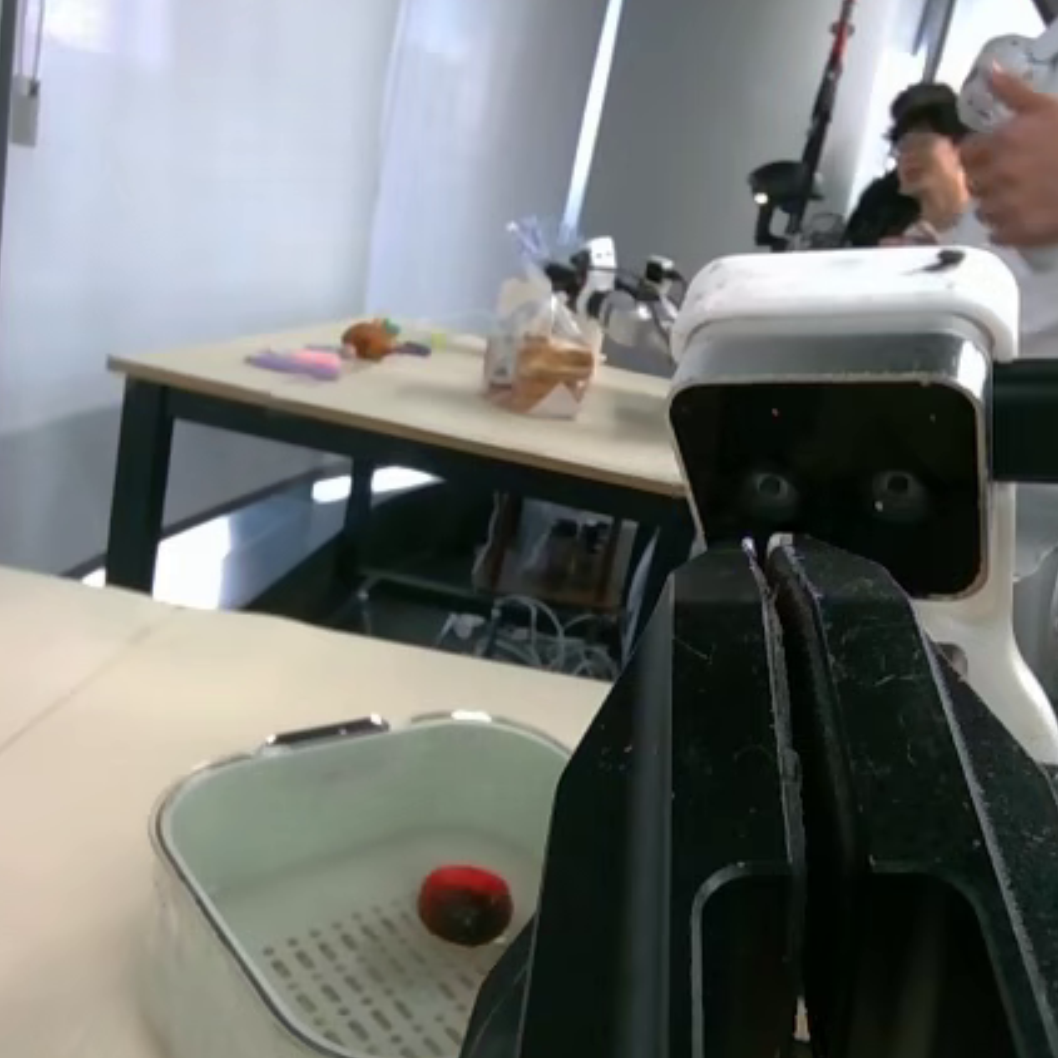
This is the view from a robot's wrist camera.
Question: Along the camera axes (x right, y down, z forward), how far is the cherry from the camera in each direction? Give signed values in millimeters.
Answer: [-78, 149, 357]

